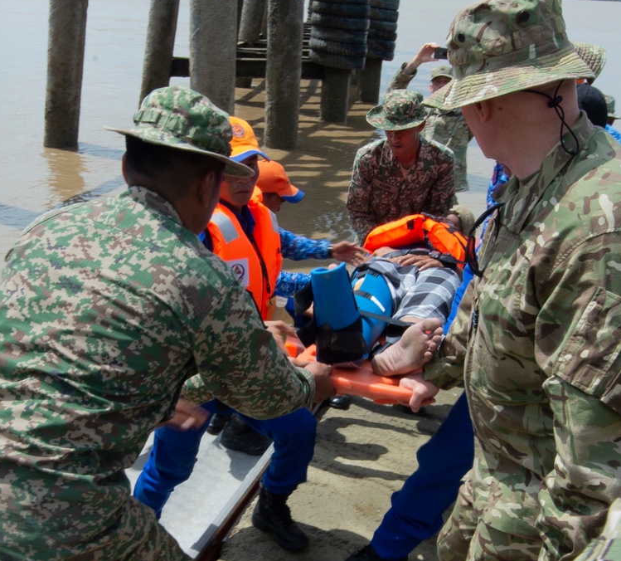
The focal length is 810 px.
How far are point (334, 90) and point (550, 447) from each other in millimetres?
10953

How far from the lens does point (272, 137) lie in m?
11.3

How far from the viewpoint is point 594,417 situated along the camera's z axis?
1.74m

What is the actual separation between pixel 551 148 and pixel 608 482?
791 millimetres

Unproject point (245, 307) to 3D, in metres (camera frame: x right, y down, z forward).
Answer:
(-0.16, 0.07, 2.03)

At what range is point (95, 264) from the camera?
188cm

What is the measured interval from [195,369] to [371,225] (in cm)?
325

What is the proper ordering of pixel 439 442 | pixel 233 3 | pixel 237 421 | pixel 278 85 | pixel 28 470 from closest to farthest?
pixel 28 470, pixel 439 442, pixel 237 421, pixel 233 3, pixel 278 85

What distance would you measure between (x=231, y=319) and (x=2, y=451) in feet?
2.00

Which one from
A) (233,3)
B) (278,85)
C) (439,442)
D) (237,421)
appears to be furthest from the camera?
(278,85)

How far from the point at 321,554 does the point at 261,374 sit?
5.08ft

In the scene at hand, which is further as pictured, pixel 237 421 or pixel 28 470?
pixel 237 421

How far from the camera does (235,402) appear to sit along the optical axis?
218 cm

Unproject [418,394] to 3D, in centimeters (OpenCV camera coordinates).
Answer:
(39, 42, 297)

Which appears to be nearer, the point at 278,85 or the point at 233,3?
the point at 233,3

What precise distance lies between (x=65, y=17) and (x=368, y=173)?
6793 mm

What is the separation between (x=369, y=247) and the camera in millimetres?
4613

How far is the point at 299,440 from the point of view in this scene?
327 centimetres

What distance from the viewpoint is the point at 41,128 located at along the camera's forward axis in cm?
1323

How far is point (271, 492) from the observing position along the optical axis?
3.38m

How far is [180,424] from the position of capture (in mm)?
2826

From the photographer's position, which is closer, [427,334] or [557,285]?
[557,285]

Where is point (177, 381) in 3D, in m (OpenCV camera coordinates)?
(-0.34, 0.26, 2.07)
